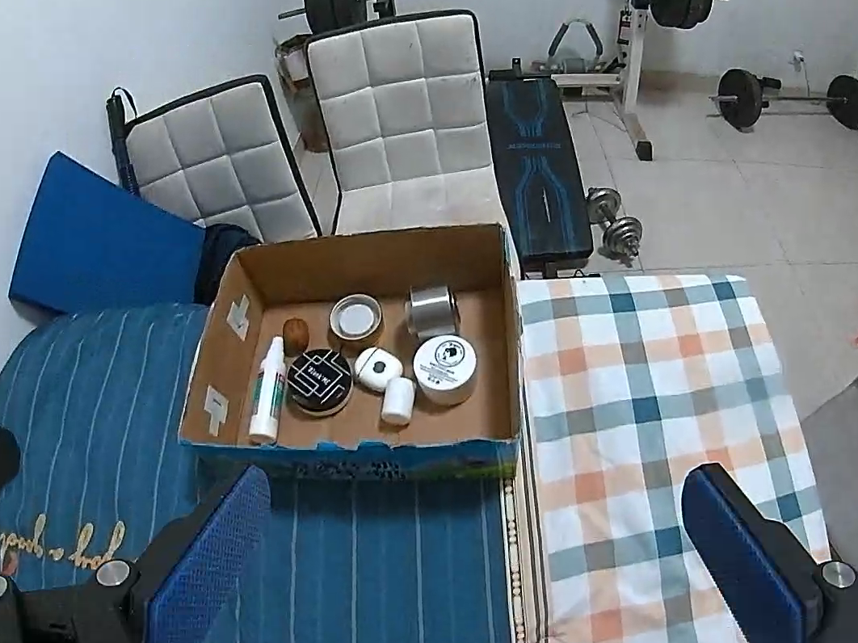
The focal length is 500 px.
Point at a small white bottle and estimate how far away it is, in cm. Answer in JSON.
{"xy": [398, 399], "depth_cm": 50.7}
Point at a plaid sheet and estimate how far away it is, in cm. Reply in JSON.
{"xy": [648, 421], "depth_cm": 49.3}
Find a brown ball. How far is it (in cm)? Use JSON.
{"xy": [296, 333], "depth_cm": 56.3}
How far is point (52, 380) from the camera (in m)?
0.532
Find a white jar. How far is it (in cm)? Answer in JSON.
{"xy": [444, 371], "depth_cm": 50.4}
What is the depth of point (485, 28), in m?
1.836
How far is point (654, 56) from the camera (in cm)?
198.2
